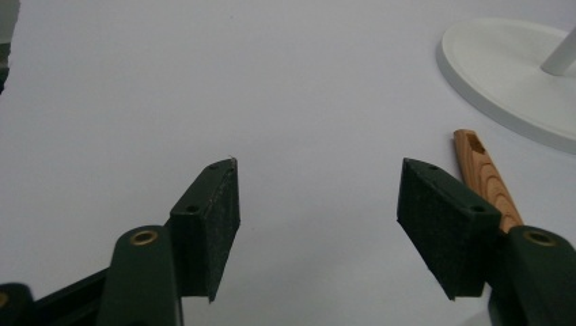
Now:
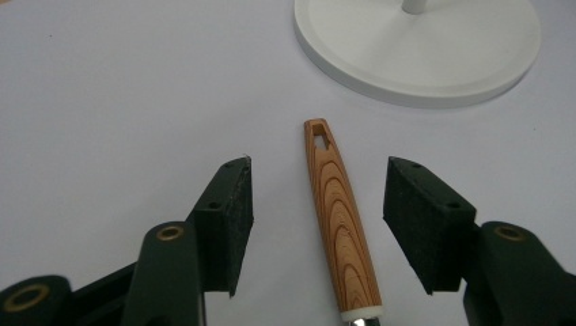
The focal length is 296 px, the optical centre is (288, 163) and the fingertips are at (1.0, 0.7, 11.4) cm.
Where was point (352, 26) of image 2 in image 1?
[495, 71]
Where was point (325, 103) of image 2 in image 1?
[469, 124]
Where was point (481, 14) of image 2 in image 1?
out of view
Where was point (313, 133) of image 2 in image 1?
[467, 140]
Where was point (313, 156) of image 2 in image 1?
[469, 156]
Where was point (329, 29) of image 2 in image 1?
[474, 68]
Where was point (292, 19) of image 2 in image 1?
[436, 55]
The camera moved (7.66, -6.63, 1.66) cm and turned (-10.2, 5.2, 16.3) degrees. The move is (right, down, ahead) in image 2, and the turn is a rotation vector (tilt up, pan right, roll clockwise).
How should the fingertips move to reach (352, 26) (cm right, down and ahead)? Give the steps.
Same point in image 1: (495, 71)
Lens distortion: small
With the camera's turn undone = (495, 71) rotated by (10.2, -5.2, -16.3) degrees = (432, -38)
Parallax in x = 432 − 352 = 80 px
Pixels from centre = 432 − 288 = 144 px
Depth = (focal length × move right − pixels from centre × move ahead) ÷ parallax = (296 × 7.66 − 144 × 1.66) ÷ 80 = (2267.36 − 239.04) ÷ 80 = 2028.32 ÷ 80 = 25.4 cm
Right of the camera = (x − centre x) × depth ÷ focal length = (352 − 288) × 25.4 ÷ 296 = 5.5 cm
Down from the camera = (y − centre y) × depth ÷ focal length = (26 − 163) × 25.4 ÷ 296 = -11.8 cm
From the fingertips = (right, down, depth) − fingertips = (5.5, -11.8, 25.4) − (1.0, 0.7, 11.4) = (4.5, -12.5, 14.0) cm
Is that point where the fingertips would close? no
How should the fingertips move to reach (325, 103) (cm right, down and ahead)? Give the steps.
Same point in image 1: (469, 124)
Lens distortion: small
With the camera's turn undone = (469, 124) rotated by (10.2, -5.2, -16.3) degrees = (417, 26)
Parallax in x = 417 − 325 = 92 px
Pixels from centre = 417 − 288 = 129 px
Depth = (focal length × move right − pixels from centre × move ahead) ÷ parallax = (296 × 7.66 − 129 × 1.66) ÷ 92 = (2267.36 − 214.14) ÷ 92 = 2053.22 ÷ 92 = 22.3 cm
Right of the camera = (x − centre x) × depth ÷ focal length = (325 − 288) × 22.3 ÷ 296 = 2.8 cm
Down from the camera = (y − centre y) × depth ÷ focal length = (103 − 163) × 22.3 ÷ 296 = -4.5 cm
From the fingertips = (right, down, depth) − fingertips = (2.8, -4.5, 22.3) − (1.0, 0.7, 11.4) = (1.8, -5.2, 10.9) cm
Is that point where the fingertips would close? no
